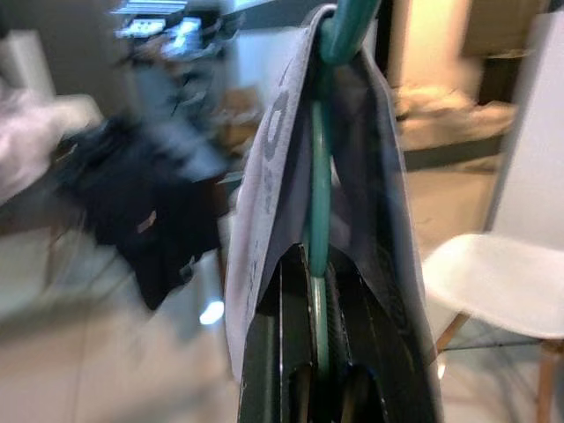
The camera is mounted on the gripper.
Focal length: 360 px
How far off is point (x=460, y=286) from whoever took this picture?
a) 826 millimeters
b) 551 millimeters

a

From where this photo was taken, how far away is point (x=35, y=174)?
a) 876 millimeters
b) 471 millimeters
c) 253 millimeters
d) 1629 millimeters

a

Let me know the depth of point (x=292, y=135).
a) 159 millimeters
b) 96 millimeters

b

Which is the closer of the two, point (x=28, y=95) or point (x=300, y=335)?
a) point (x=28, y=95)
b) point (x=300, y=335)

b

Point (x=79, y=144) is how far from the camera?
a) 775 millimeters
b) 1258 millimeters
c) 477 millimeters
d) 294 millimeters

a

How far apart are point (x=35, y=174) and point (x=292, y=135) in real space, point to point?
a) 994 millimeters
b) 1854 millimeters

a

